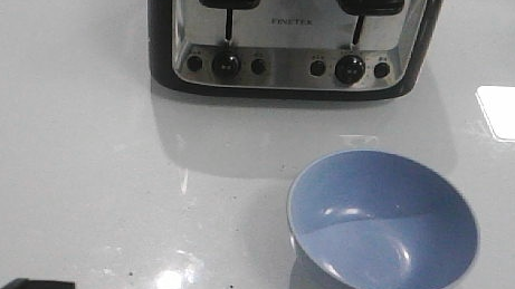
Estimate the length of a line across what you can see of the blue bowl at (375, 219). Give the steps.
Physical span ≈ 13.1 cm
Edge pixels: (288, 201), (477, 246)
Apparent span = √((477 − 288)² + (246 − 201)²) = 194 px
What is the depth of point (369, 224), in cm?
44.7
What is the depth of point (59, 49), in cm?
60.4
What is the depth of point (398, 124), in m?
0.54
